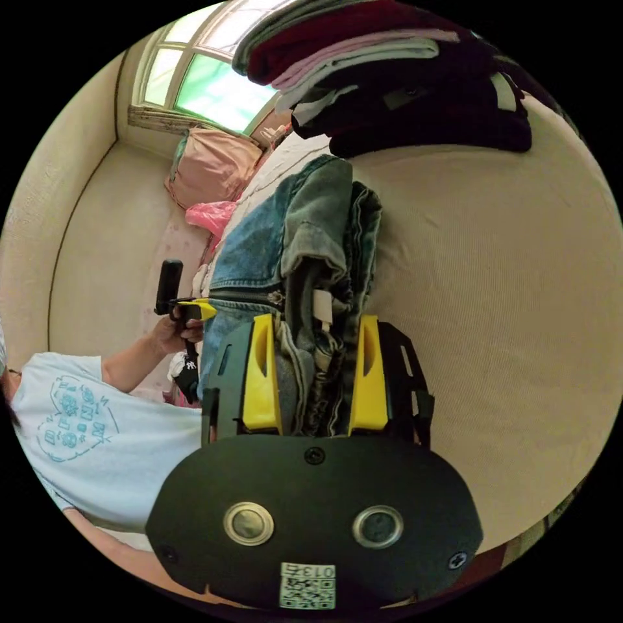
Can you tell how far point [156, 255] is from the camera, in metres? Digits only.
1.7
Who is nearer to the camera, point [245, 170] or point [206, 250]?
point [245, 170]
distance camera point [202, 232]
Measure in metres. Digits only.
2.0
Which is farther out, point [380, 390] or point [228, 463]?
point [380, 390]
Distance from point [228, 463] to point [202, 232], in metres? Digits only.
2.7
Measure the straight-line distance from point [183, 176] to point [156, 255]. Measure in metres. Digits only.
1.0
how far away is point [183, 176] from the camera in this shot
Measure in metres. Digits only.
1.3
